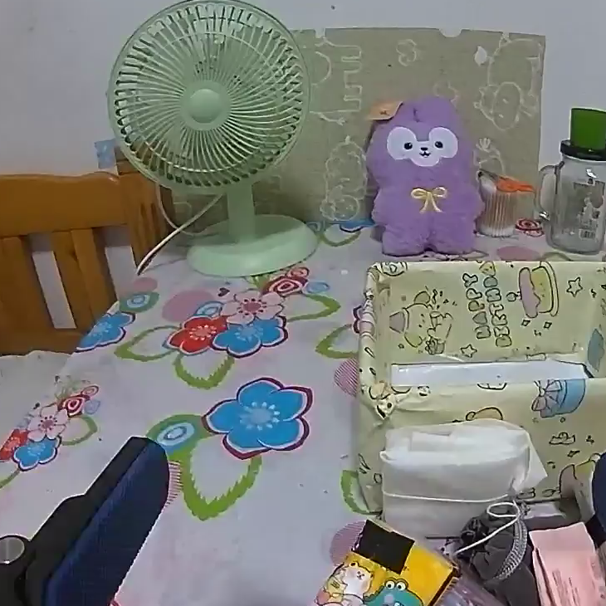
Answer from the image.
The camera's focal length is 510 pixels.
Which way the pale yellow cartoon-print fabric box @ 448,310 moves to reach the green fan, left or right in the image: left.
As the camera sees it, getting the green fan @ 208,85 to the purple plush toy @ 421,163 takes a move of 218 mm to the right, 43 mm down and 167 mm forward.
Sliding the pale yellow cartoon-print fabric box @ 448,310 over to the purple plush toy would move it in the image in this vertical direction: up.
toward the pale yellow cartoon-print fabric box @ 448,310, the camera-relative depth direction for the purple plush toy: closer
